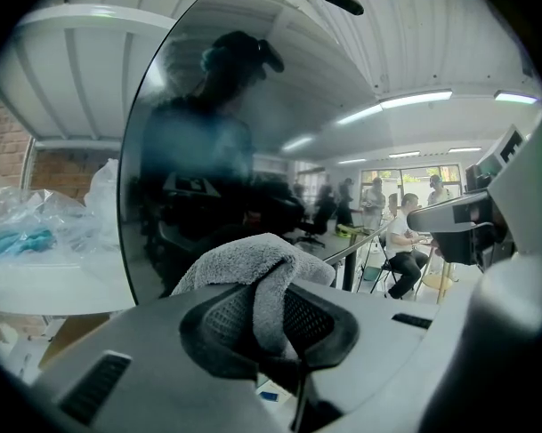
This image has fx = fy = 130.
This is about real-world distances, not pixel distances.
**Question:** How far would I have to move to get from the spot at column 252, row 279 to the spot at column 218, row 277 in a straight line?
**Answer:** about 2.4 centimeters

**Question:** I'd like the distance from the camera to the spot at column 353, row 257.
**Answer:** about 55.8 centimeters

**Question:** How far back from the lens is the spot at column 218, row 277?
**Answer:** about 8.7 centimeters

**Question:** Depth to the spot at column 224, row 273, please.
**Answer:** about 8.7 centimeters

**Question:** dist the spot at column 353, row 257 to the spot at column 224, row 273?
**Answer:** about 64.4 centimeters

**Question:** does the camera sit more than 4 centimeters from the spot at column 252, row 279
True or false?
**Answer:** true

